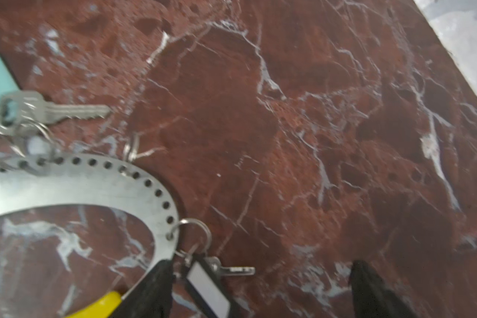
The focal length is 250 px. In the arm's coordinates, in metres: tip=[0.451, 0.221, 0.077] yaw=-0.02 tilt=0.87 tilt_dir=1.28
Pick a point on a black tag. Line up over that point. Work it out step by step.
Black tag: at (209, 292)
Spot straight below the gripper: (223, 256)
Gap right in the image ≈ -0.010 m
Gap up in the image ≈ -0.015 m
Image right, in the arm's axes = (cos(yaw), sin(yaw)) = (cos(-0.02), sin(-0.02)) = (1.000, -0.020)
Image up, in the arm's axes = (-sin(yaw), cos(yaw)) = (0.020, 1.000)
Move = gap right × image right + gap up × image up = -0.010 × (1.000, -0.020) + (-0.015) × (0.020, 1.000) = (-0.010, -0.015) m
Goal = tip + move = (0.451, 0.221) + (-0.010, -0.015) = (0.441, 0.206) m
Length of the move = √((-0.010)² + (-0.015)²) = 0.018 m
Lined up to begin with (within 0.02 m)? 0.018 < 0.02, so yes
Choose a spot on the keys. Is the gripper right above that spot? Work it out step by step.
Keys: at (27, 108)
Spot straight below the gripper: (223, 256)
Gap right in the image ≈ -0.117 m
Gap up in the image ≈ 0.076 m
Image right, in the arm's axes = (cos(yaw), sin(yaw)) = (cos(-0.02), sin(-0.02)) = (1.000, -0.020)
Image up, in the arm's axes = (-sin(yaw), cos(yaw)) = (0.020, 1.000)
Move = gap right × image right + gap up × image up = -0.117 × (1.000, -0.020) + 0.076 × (0.020, 1.000) = (-0.115, 0.078) m
Goal = tip + move = (0.451, 0.221) + (-0.115, 0.078) = (0.336, 0.299) m
Length of the move = √((-0.115)² + 0.078²) = 0.139 m
Lined up (within 0.02 m)? 0.139 ≥ 0.02, so no
